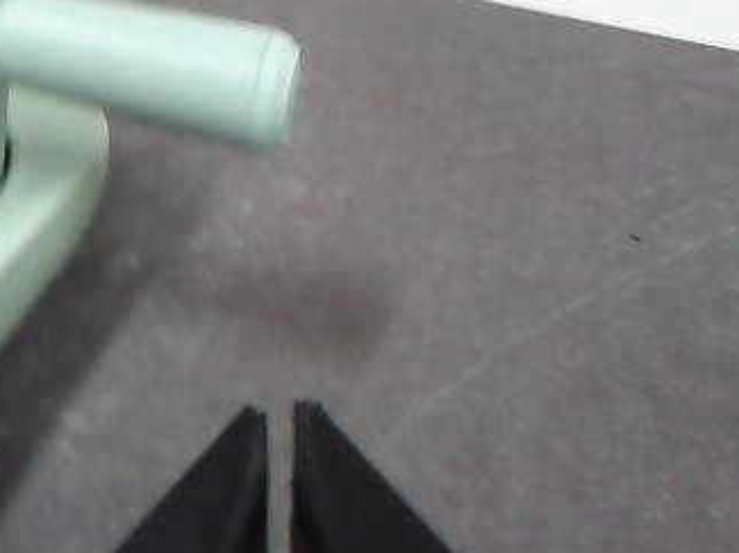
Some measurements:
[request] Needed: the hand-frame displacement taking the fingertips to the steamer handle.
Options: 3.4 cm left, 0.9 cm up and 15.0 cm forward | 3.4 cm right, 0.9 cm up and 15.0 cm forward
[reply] 3.4 cm left, 0.9 cm up and 15.0 cm forward
